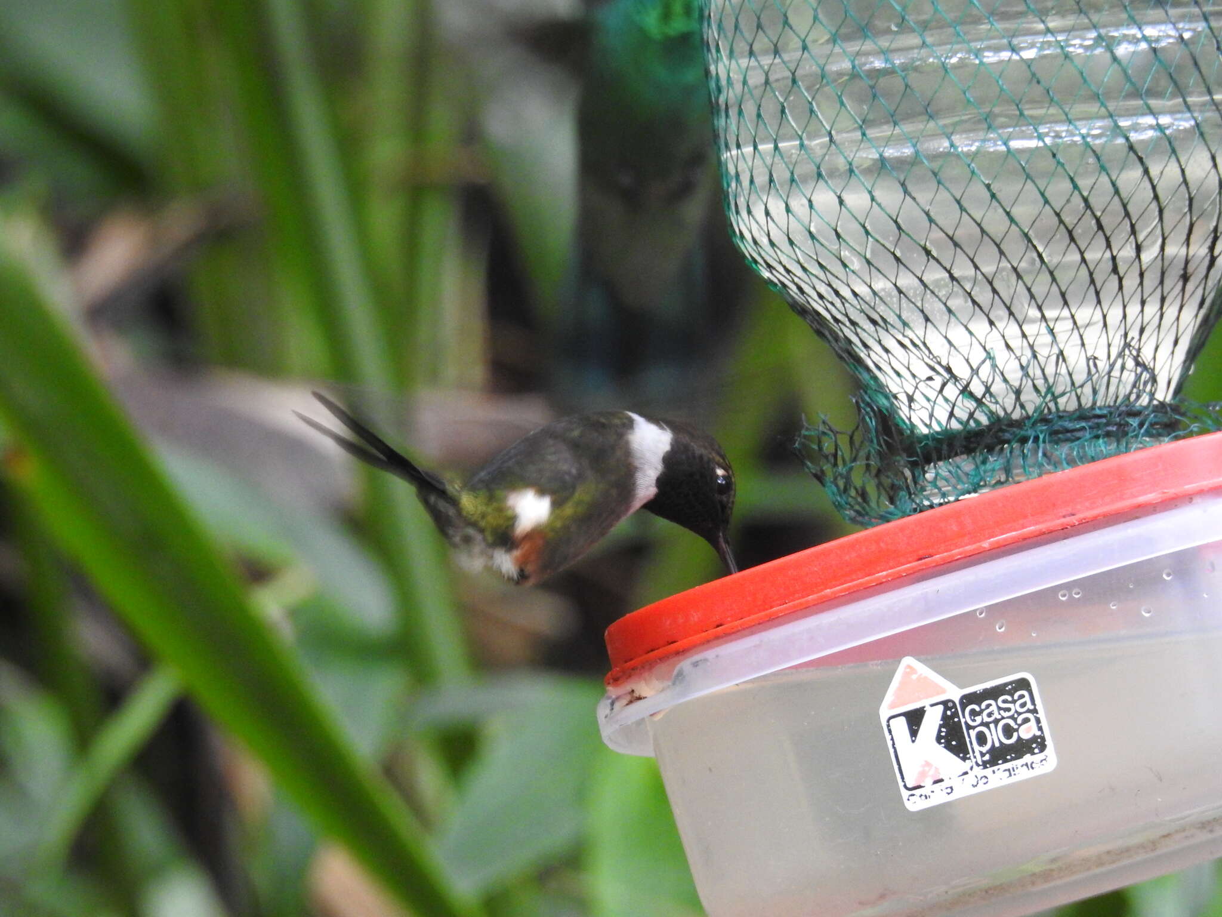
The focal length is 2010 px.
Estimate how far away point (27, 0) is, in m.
0.709
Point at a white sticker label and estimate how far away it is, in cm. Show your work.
Position in the image: (962, 734)
Edges: (882, 730), (1051, 737)
Apparent size = √((1051 − 882)² + (737 − 730)²) = 169 px
True size ≈ 2.1 cm
Depth = focal length × true size / apparent size = 2010 × 2.1 / 169 = 25.0 cm
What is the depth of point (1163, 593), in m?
0.248
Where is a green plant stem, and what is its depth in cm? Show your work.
Position in the image: (105, 762)
Edges: (37, 867), (169, 671)
Apparent size = √((169 − 37)² + (867 − 671)²) = 236 px
True size ≈ 6.0 cm
Depth = focal length × true size / apparent size = 2010 × 6.0 / 236 = 51.1 cm
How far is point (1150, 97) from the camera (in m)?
0.304
